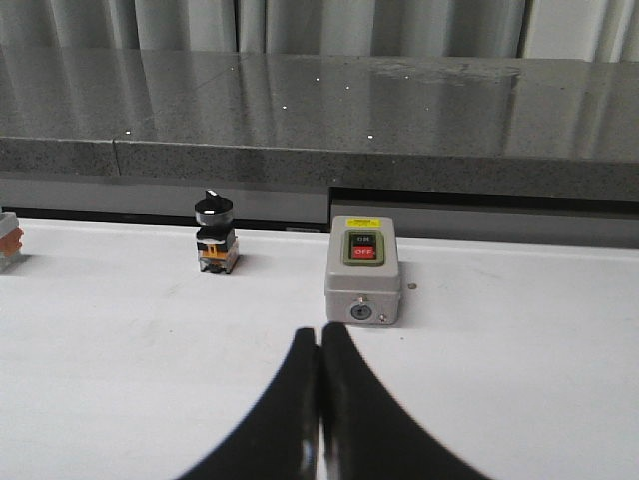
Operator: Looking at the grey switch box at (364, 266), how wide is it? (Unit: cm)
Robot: 5.8cm.
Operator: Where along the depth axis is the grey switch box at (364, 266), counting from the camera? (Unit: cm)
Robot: 38.7cm.
